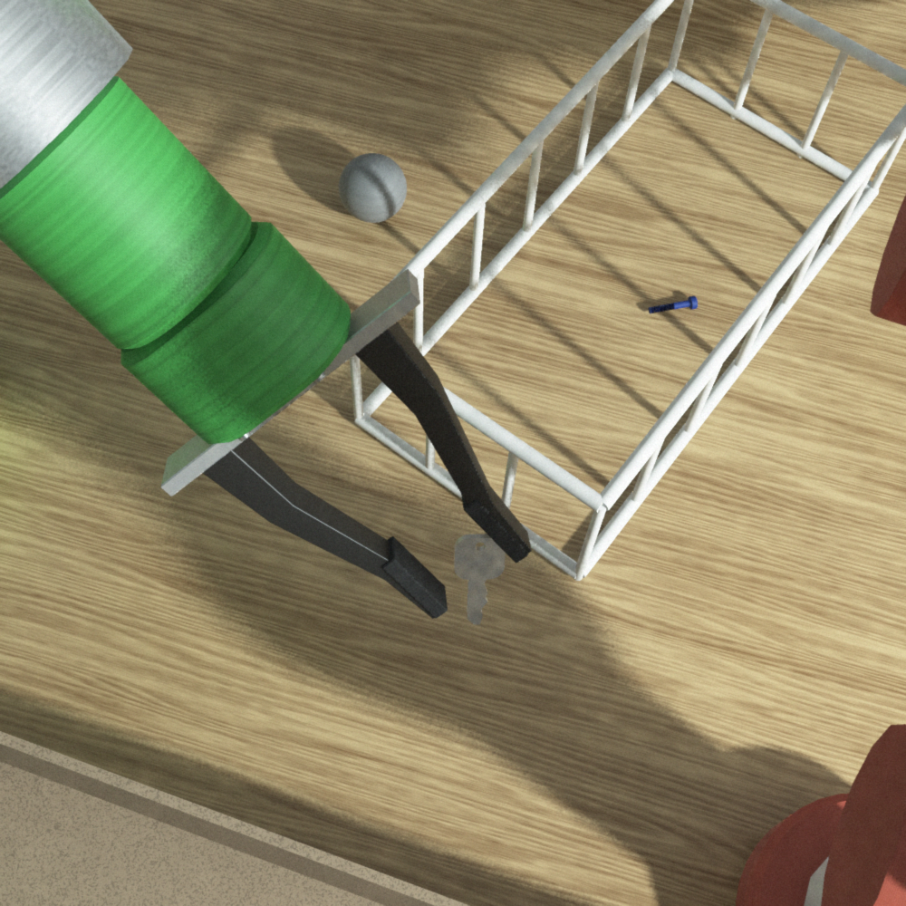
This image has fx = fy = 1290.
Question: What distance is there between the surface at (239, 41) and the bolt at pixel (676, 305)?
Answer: roughly 330 mm

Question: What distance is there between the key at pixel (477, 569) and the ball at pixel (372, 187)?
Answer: roughly 308 mm

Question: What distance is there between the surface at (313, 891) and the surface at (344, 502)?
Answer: roughly 198 mm

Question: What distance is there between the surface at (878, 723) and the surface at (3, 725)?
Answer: roughly 433 mm

